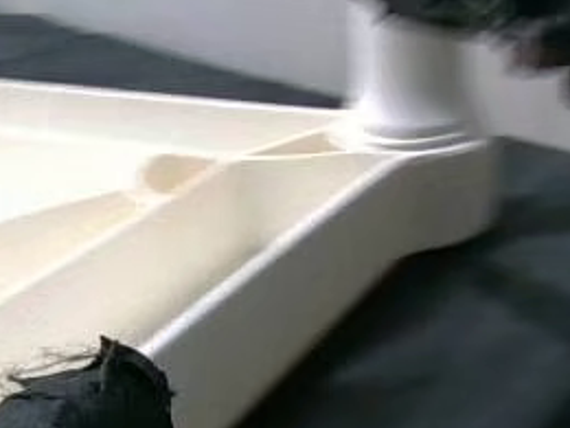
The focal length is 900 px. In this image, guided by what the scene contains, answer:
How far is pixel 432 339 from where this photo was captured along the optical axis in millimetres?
262

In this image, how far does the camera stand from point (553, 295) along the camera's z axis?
0.904 ft

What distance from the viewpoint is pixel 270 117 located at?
33.4 centimetres

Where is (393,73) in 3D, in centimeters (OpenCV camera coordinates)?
(3.7, -4.6, 29.7)

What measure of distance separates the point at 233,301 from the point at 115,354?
5.28 inches

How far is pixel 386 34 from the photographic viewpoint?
29.4 centimetres

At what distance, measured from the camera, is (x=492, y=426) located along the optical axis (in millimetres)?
223

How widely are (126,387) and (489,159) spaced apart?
0.773ft

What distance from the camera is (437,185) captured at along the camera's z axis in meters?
0.30

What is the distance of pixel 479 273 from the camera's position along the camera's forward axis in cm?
29.2

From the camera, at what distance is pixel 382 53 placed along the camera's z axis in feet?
0.97

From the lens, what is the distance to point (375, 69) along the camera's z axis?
0.986ft

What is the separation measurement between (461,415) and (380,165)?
0.10 meters

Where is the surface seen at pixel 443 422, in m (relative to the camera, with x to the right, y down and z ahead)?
(0.042, 0.054, 0.227)

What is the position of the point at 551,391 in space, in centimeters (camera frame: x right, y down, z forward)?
(7.3, 4.8, 23.3)
